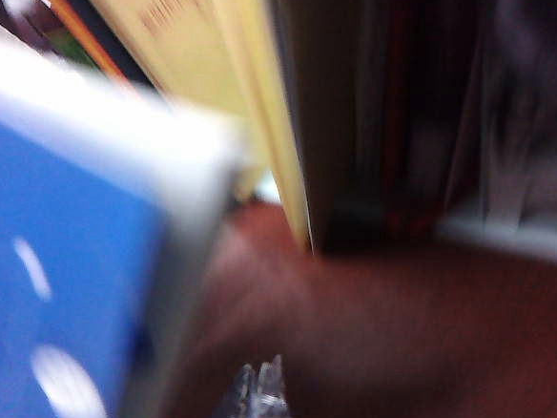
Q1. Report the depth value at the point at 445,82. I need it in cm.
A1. Approximately 21.6 centimeters.

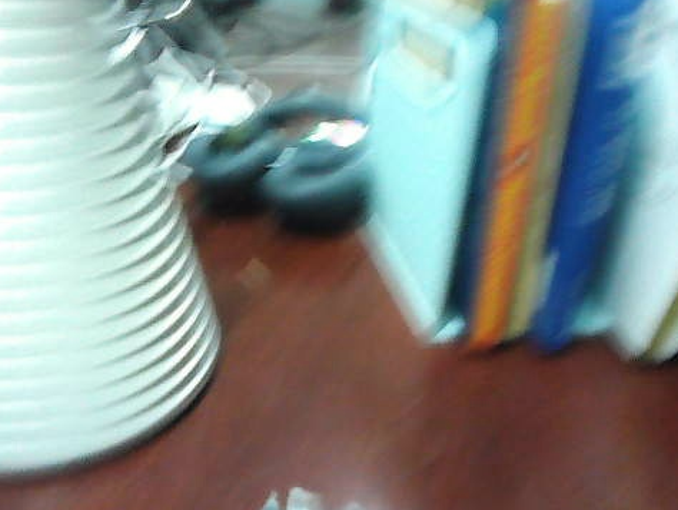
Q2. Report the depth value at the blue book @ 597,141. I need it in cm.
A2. Approximately 33.8 centimeters.

